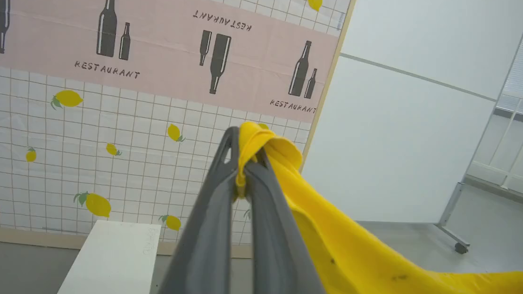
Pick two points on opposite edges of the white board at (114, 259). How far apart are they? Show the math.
Real size: about 22.4 cm
Opposite edges: (76, 257), (154, 263)
Size in the image = sqrt((154 - 76)^2 + (263 - 257)^2) = 78 px
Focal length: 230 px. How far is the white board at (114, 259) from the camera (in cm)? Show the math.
Distance = focal length * real size / size in the image = 230 * 22.4 / 78 = 66.1 cm
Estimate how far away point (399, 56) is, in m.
1.03
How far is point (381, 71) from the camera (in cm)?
103.3
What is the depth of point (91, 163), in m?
0.73
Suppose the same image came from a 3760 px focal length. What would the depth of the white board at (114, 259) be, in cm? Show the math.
Distance = focal length * real size / size in the image = 3760 * 22.4 / 78 = 1079.8 cm
